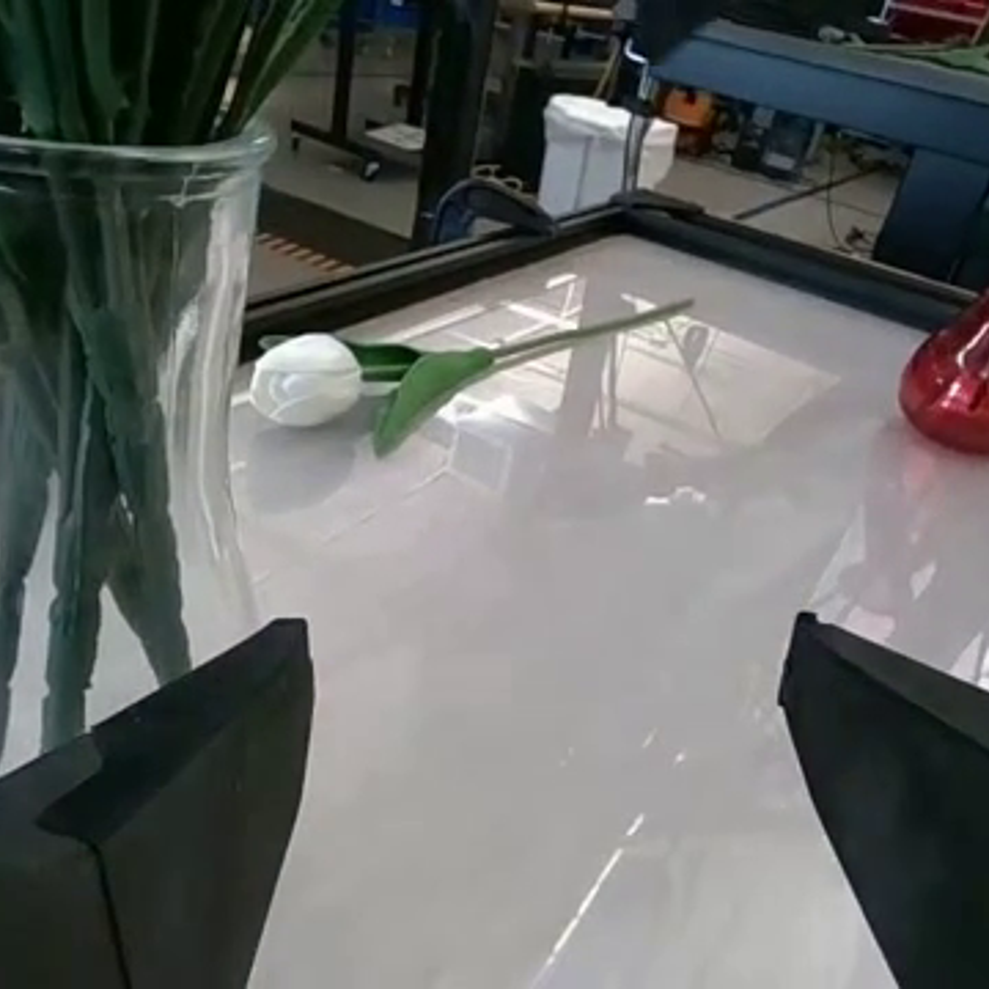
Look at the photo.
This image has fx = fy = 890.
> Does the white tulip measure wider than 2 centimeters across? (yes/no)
Yes.
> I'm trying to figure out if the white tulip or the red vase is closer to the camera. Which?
white tulip
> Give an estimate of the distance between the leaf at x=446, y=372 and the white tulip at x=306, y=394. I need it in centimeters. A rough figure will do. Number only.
8
